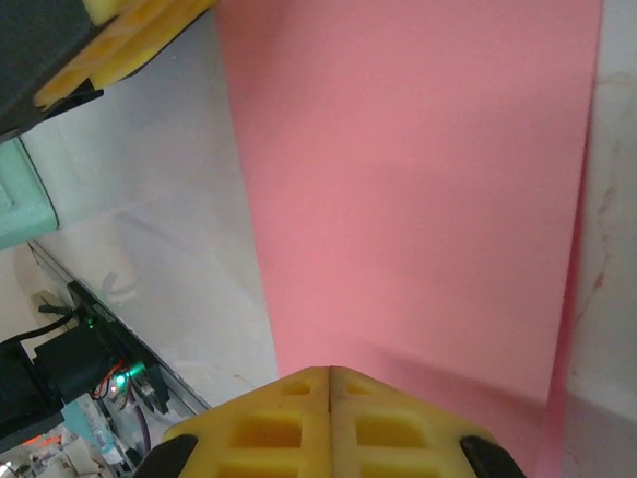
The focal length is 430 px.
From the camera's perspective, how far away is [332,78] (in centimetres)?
10.2

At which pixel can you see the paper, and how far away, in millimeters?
[413, 167], 96 millimeters

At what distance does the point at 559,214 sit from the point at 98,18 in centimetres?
8.7

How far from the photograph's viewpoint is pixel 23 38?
7.1cm

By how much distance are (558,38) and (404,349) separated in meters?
0.088

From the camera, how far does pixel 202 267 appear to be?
0.208 m

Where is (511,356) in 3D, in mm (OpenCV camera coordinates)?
(45, 27, 99)

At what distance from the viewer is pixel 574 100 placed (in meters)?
0.068

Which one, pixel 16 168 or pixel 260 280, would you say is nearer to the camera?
pixel 260 280

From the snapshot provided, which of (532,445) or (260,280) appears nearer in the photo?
(532,445)

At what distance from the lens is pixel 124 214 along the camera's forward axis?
0.261 meters

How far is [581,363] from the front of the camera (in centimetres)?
8.7

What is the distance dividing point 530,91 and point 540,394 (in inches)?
2.67

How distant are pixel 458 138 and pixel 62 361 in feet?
1.388

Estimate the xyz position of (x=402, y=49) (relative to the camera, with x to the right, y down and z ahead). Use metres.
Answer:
(0.017, -0.038, 0.086)

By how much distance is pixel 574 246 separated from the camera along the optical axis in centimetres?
7.8

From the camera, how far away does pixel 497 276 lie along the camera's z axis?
0.093 meters

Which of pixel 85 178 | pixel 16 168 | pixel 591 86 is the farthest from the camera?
pixel 16 168
